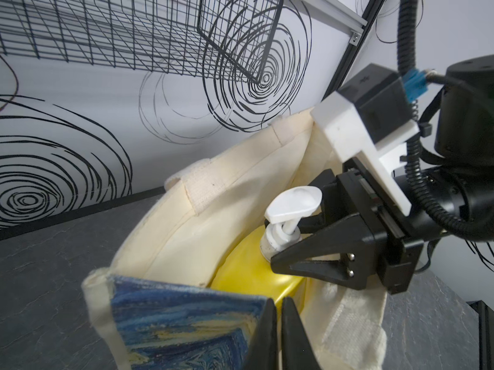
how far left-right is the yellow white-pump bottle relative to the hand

0.6 centimetres to the left

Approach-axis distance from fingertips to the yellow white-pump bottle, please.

approx. 6.7 centimetres

